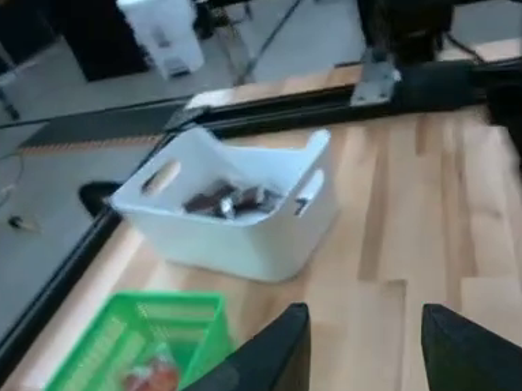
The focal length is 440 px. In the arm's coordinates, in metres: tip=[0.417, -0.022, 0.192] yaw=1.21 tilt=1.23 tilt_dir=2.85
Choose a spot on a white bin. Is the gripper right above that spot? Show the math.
White bin: at (258, 247)
Where the gripper would land: below the picture
Error right in the picture ≈ -0.098 m
Error up in the picture ≈ 0.209 m
Picture right, in the arm's axes = (cos(yaw), sin(yaw)) = (cos(1.21), sin(1.21)) = (0.353, 0.936)
Picture up, in the arm's axes = (-sin(yaw), cos(yaw)) = (-0.936, 0.353)
Move = error right × picture right + error up × picture up = -0.098 × (0.353, 0.936) + 0.209 × (-0.936, 0.353) = (-0.230, -0.018) m
Target = tip + move = (0.417, -0.022) + (-0.230, -0.018) = (0.187, -0.040) m
Distance to move = √((-0.230)² + (-0.018)²) = 0.231 m
Lined up (within 0.02 m)? 0.231 ≥ 0.02, so no
